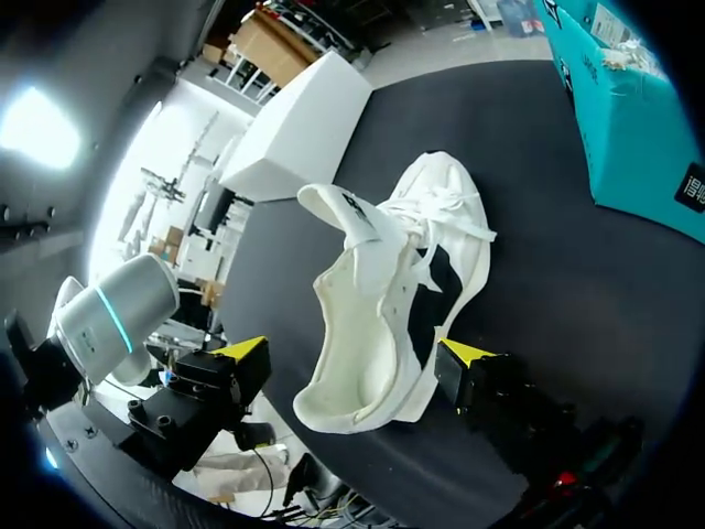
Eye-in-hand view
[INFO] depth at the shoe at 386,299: 138 mm
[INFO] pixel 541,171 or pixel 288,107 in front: Pixel 541,171
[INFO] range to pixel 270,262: 488 mm
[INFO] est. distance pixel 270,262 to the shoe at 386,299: 405 mm
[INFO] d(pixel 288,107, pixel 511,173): 367 mm
